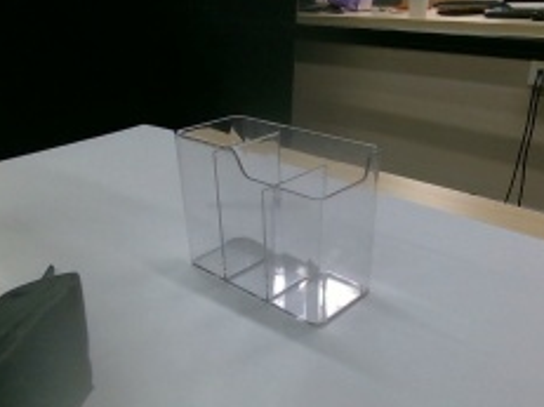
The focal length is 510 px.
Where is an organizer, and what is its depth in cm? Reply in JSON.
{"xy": [312, 257], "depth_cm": 28.9}
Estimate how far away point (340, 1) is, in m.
1.836
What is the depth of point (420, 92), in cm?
158.3
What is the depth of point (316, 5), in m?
1.944
